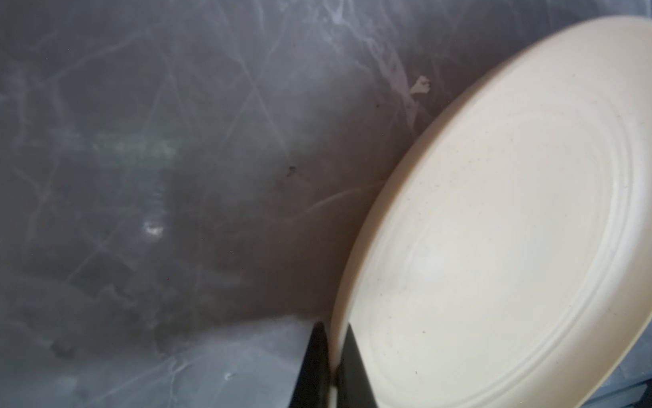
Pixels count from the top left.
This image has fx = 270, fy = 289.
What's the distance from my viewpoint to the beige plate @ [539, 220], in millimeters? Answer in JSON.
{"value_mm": 124}

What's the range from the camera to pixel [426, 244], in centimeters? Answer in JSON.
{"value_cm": 10.8}

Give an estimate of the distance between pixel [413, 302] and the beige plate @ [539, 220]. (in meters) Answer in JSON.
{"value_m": 0.071}

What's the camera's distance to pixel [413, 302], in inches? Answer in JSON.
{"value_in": 4.6}

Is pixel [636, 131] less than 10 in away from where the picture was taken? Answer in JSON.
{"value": true}

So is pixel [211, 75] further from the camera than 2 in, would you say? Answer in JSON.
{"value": true}

